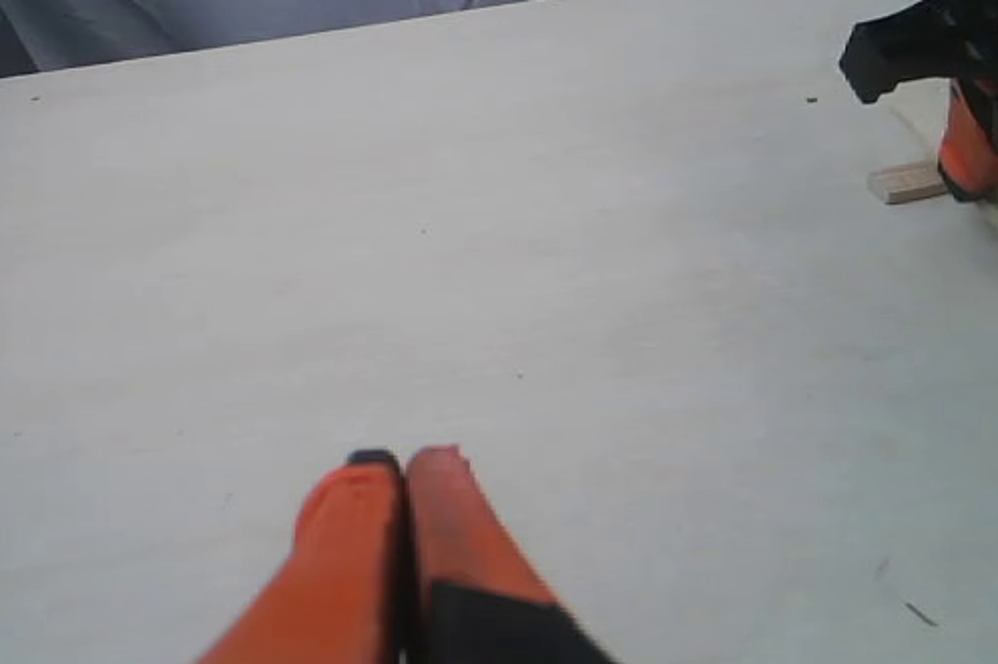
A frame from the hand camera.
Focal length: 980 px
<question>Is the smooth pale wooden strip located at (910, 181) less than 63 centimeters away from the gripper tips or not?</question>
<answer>Yes.</answer>
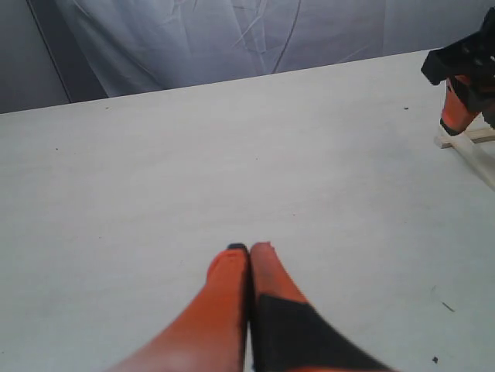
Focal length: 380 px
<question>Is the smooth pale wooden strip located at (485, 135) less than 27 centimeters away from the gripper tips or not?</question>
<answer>No.</answer>
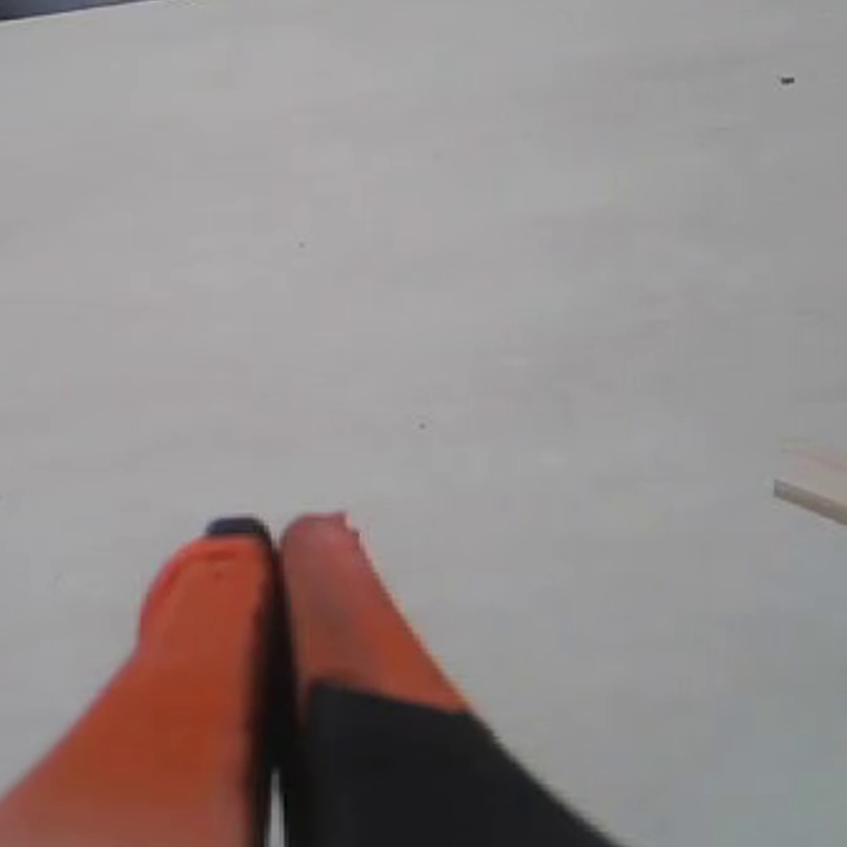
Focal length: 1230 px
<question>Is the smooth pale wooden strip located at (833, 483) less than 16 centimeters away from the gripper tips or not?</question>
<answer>No.</answer>
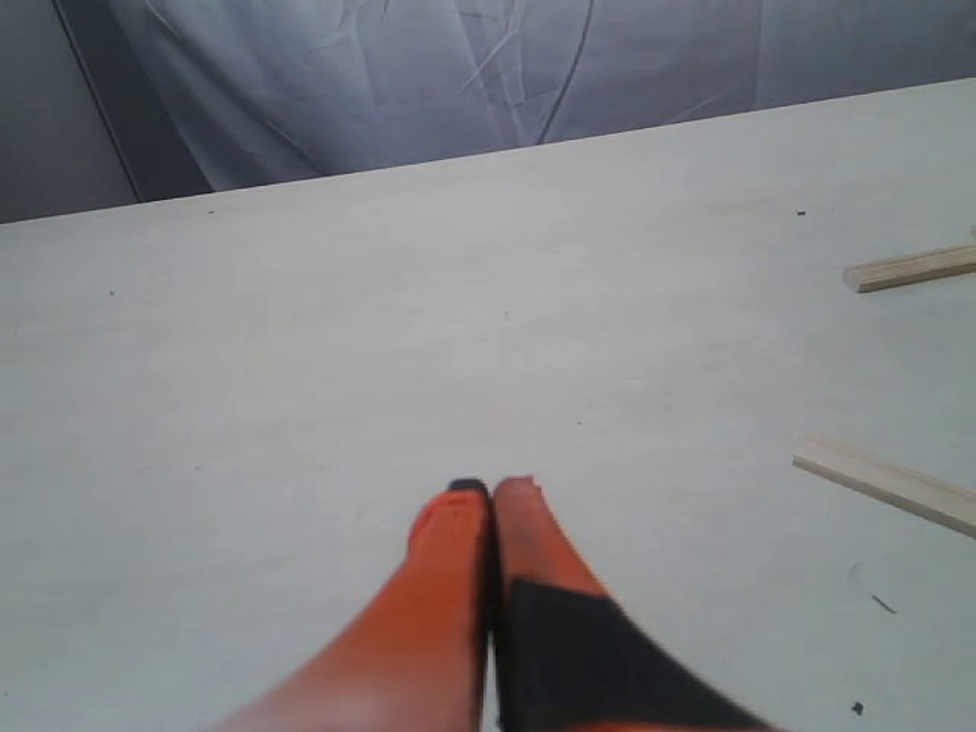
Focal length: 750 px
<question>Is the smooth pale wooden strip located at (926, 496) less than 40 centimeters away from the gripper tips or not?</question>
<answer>Yes.</answer>
